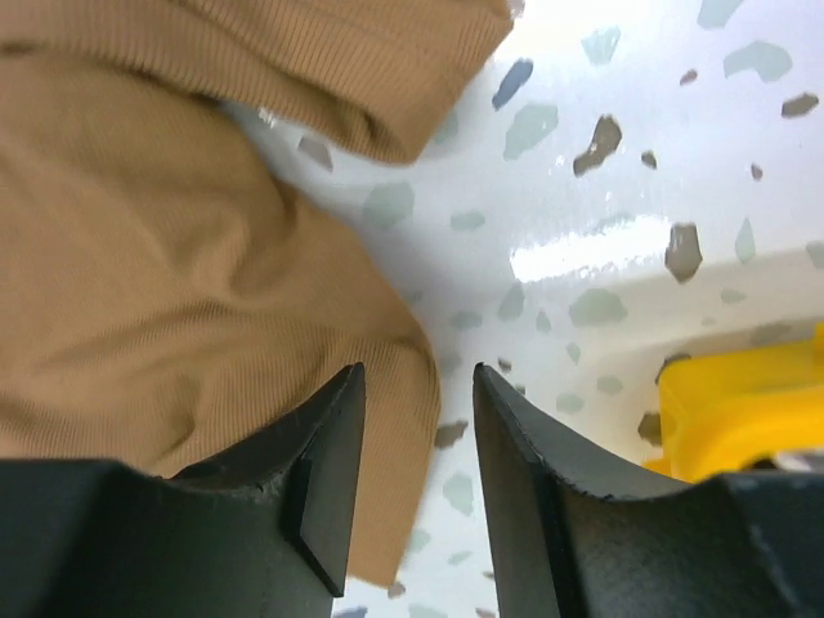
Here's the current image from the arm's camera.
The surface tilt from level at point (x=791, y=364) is 81 degrees.
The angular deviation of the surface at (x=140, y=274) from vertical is 81 degrees.
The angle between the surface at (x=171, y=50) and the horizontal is 27 degrees.
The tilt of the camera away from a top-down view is 21 degrees.
